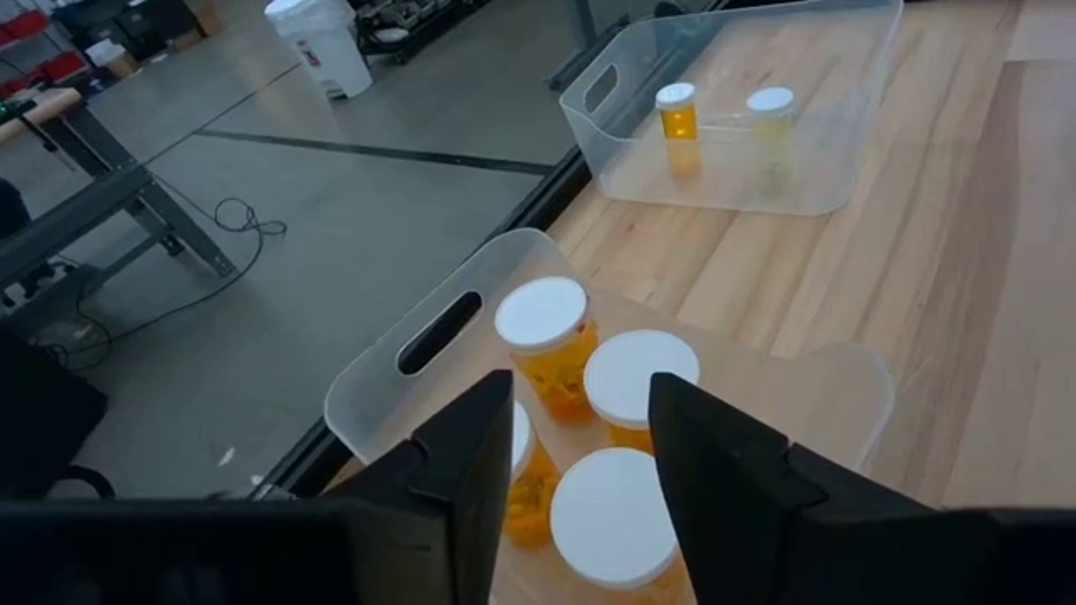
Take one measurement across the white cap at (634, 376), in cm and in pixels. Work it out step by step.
True size ≈ 4.6 cm
Opposite edges: (596, 411), (677, 338)
Apparent size = √((677 − 596)² + (411 − 338)²) = 109 px
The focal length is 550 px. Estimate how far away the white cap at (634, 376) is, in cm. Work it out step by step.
Depth = focal length × true size / apparent size = 550 × 4.6 / 109 = 23.2 cm
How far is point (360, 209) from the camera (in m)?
2.49
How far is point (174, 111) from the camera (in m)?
4.50
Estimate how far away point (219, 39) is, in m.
5.42
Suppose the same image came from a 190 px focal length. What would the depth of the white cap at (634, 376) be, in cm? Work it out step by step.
Depth = focal length × true size / apparent size = 190 × 4.6 / 109 = 8.0 cm
